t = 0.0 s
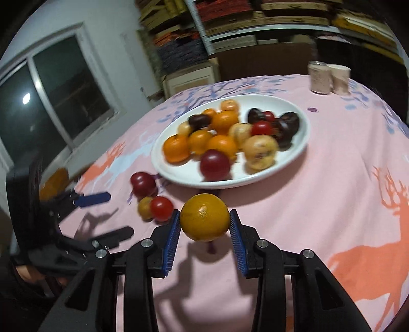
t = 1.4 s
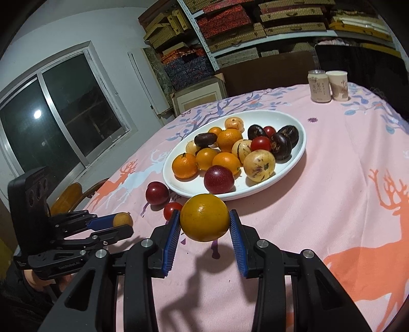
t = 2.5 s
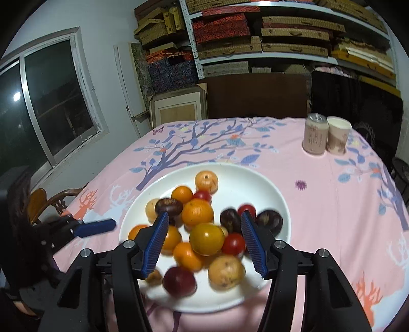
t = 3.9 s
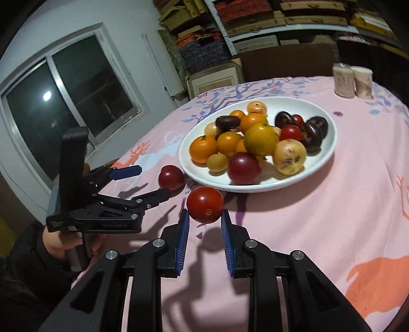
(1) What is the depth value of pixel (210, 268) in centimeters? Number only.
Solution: 13.4
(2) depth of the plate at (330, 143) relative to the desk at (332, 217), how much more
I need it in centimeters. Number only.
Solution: 3.3
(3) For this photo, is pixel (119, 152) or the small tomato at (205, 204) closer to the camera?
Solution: small tomato at (205, 204)
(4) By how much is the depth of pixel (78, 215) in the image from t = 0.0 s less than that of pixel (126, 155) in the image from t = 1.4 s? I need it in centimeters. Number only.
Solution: 109.0
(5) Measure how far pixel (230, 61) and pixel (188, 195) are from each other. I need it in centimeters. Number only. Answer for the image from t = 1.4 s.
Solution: 144.9
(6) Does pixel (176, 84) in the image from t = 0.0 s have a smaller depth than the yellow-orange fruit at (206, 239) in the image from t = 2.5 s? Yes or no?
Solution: no
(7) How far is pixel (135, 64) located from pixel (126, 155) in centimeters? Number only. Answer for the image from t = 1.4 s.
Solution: 98.0
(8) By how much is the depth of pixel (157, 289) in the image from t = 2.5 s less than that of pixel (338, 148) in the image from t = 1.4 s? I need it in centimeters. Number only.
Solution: 3.2
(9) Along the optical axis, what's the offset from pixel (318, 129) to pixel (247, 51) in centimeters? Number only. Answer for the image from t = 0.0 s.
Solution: 76.1
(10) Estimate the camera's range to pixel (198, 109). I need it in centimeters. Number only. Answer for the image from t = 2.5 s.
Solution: 128.8
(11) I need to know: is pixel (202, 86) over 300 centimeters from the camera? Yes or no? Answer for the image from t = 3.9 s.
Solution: no
